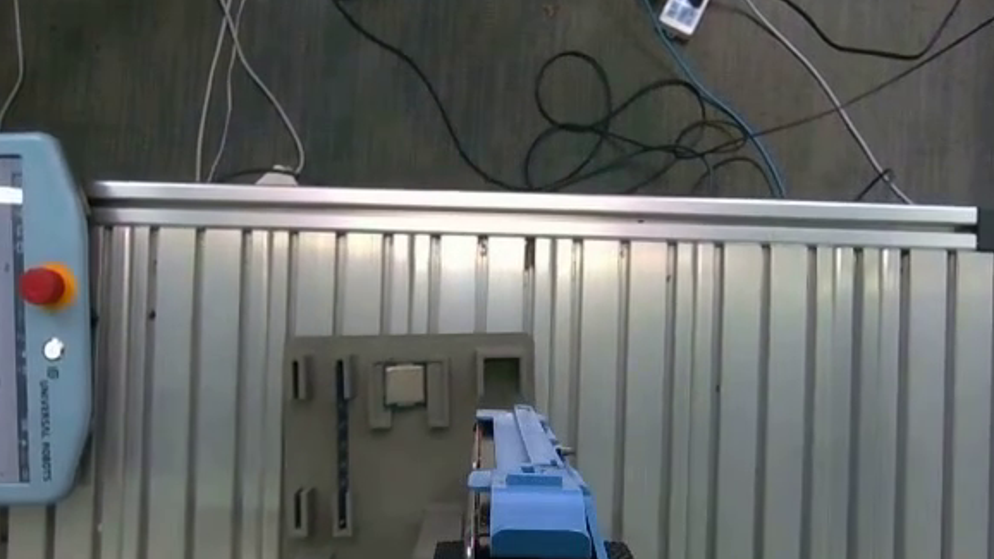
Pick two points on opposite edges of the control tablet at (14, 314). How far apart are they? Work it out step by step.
Physical span ≈ 29.4 cm
Edges: (14, 133), (14, 503)
Span in pixels = 503 − 133 = 370 px
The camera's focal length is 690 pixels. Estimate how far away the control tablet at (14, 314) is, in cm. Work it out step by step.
Depth = focal length × physical span ÷ span in pixels = 690 × 29.4 ÷ 370 = 54.8 cm
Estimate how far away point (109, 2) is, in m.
1.435
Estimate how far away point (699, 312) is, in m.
0.578
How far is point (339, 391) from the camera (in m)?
0.541
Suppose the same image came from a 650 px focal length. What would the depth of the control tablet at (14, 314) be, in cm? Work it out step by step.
Depth = focal length × physical span ÷ span in pixels = 650 × 29.4 ÷ 370 = 51.6 cm
